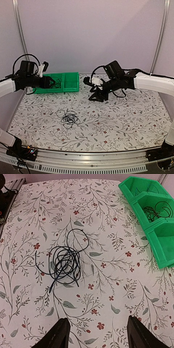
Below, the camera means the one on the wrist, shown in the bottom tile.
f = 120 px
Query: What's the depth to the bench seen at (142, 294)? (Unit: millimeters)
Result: Maybe 278 millimetres.
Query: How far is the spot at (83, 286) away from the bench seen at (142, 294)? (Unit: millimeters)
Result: Close to 147 millimetres.
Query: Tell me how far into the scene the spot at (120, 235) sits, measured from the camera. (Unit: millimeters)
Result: It's roughly 347 millimetres from the lens.
